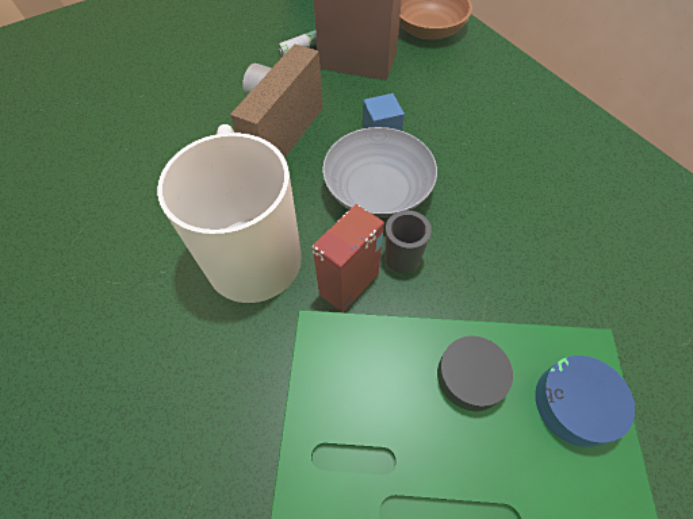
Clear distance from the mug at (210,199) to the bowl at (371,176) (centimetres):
3.7
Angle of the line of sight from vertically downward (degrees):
30
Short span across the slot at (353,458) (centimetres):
1.2
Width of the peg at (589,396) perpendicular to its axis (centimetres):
4.0
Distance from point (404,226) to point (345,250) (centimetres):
7.8
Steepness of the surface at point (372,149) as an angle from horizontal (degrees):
45
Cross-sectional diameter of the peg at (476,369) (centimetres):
3.5
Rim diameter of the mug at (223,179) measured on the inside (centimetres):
7.2
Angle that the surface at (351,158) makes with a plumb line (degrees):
47
